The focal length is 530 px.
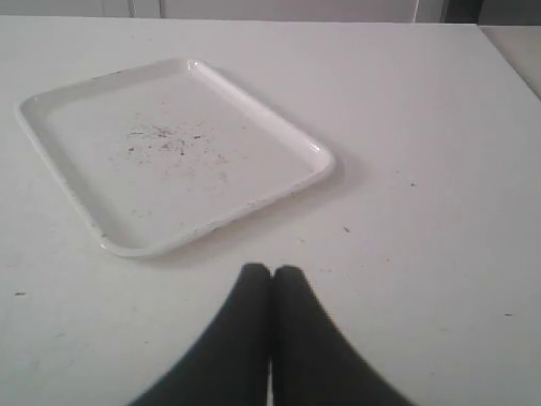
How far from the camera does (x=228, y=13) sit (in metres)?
1.124

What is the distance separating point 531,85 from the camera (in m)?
0.555

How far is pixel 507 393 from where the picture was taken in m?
0.280

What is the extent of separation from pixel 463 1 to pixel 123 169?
2.963ft

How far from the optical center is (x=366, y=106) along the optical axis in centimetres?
51.0

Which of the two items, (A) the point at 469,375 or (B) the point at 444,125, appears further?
(B) the point at 444,125

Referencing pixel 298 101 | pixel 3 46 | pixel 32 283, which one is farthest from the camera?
pixel 3 46

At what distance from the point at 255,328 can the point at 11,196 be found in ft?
1.196

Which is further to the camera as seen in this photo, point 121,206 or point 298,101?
point 298,101

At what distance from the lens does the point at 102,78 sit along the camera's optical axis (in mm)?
527

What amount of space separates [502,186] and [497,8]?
777 millimetres

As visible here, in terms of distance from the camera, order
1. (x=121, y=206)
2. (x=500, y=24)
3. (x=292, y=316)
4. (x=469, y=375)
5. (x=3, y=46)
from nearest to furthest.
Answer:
(x=292, y=316)
(x=469, y=375)
(x=121, y=206)
(x=3, y=46)
(x=500, y=24)

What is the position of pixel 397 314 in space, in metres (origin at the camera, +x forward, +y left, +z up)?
(0.318, -0.075, -0.065)

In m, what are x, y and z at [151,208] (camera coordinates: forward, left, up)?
(0.388, 0.087, -0.004)

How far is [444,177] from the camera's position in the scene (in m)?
0.422

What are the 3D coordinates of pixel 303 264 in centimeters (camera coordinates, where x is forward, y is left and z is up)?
(34.8, -2.2, -4.0)

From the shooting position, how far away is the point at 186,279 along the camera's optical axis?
13.26 inches

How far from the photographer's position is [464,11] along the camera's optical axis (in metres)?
1.070

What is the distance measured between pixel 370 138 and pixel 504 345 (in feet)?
0.711

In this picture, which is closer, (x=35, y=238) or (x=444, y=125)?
(x=35, y=238)

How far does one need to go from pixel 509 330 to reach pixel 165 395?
0.287 m

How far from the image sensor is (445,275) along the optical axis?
34.1 cm

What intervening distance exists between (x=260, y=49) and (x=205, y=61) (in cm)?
7.1
